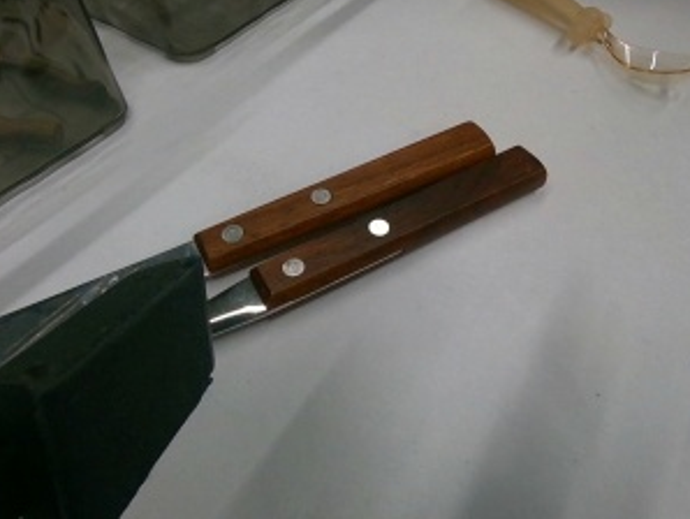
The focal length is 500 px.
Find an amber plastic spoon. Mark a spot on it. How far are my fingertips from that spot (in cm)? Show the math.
Where the fingertips would meet: at (452, 274), depth ~ 11.4 cm
Amber plastic spoon: at (563, 12), depth ~ 22.5 cm
Ahead = object depth - fingertip depth = 22.5 - 11.4 = 11.1 cm
Right of the fingertips ~ 6.0 cm
Down from the fingertips ~ -11.0 cm
Straight-line distance = sqrt(ahead**2 + right**2 + down**2) = sqrt(11.1**2 + 6.0**2 + (-11.0)**2) = 16.7 cm
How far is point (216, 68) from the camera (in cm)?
19.5
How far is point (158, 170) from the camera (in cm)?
16.2
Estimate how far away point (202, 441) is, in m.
0.114
